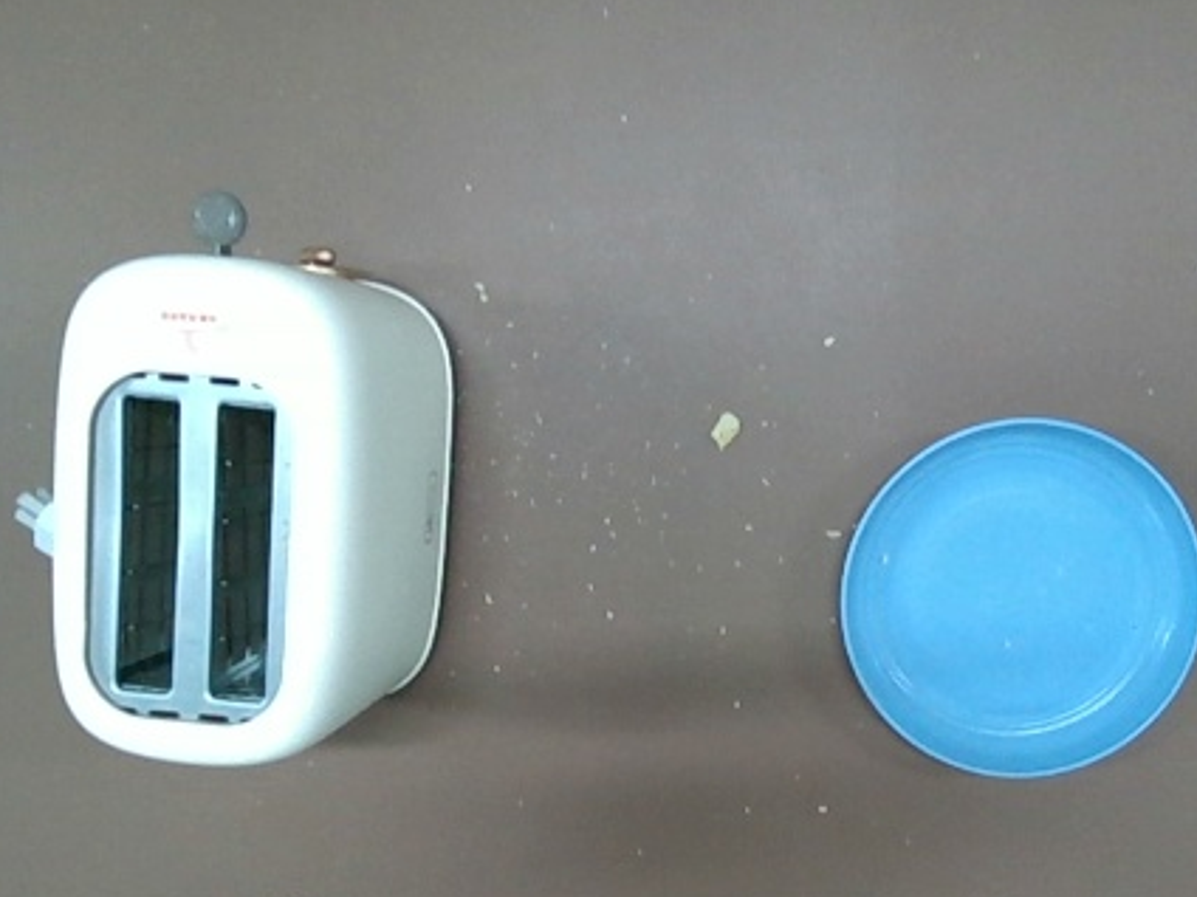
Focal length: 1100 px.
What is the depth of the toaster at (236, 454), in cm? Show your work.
Real span ≈ 21.7 cm
Edges: (215, 761), (251, 258)
Span in the image = √((251 − 215)² + (761 − 258)²) = 504 px
Depth = focal length × real span / span in the image = 1100 × 21.7 / 504 = 47.4 cm
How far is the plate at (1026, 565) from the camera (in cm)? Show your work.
Real span ≈ 19.8 cm
Edges: (1023, 418), (1023, 774)
Span in the image = 774 − 418 = 356 px
Depth = focal length × real span / span in the image = 1100 × 19.8 / 356 = 61.2 cm
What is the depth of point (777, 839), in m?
0.64
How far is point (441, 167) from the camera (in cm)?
60.0
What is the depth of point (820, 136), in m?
0.59
